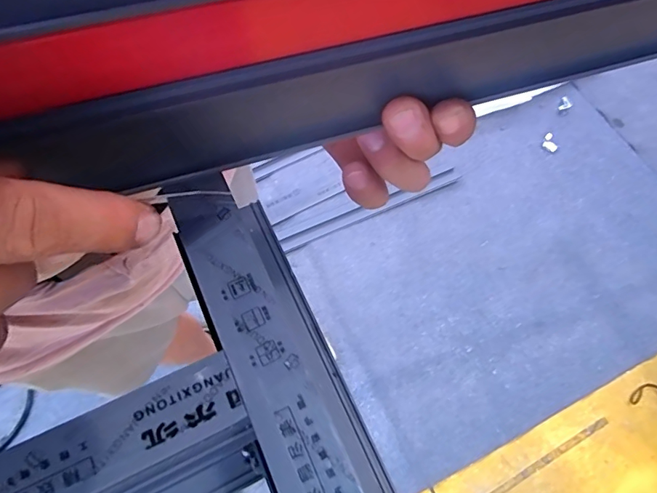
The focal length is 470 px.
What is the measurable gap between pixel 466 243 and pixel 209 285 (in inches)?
50.32

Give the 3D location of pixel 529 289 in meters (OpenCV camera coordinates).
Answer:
(0.577, 0.122, 1.289)

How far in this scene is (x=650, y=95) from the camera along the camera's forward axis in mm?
1639

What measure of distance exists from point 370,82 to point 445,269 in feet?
3.989

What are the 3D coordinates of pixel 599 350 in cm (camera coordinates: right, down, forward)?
(74.3, 28.7, 121.8)

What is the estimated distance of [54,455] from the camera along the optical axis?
0.539 ft

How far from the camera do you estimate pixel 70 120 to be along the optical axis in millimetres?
162

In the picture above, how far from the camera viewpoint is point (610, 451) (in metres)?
1.101

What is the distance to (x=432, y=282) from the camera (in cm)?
134.7

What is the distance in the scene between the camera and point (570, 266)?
132.9 cm

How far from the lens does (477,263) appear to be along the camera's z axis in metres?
1.335

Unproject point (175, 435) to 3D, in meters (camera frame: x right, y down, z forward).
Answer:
(-0.052, 0.065, 0.166)

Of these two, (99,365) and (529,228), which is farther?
(529,228)

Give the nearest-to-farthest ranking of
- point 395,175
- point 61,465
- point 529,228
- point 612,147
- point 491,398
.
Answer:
point 61,465 < point 395,175 < point 491,398 < point 529,228 < point 612,147

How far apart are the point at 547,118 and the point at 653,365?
0.892 m

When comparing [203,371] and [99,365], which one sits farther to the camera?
[99,365]

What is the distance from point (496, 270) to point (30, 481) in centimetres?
128.5

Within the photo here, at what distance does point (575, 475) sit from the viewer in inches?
42.36

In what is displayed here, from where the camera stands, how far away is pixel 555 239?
1.374 meters

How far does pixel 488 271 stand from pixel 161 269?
108.0cm

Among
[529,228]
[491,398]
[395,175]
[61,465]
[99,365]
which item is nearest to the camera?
[61,465]

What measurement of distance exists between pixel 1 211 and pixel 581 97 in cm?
193.4

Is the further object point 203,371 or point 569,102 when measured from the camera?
point 569,102
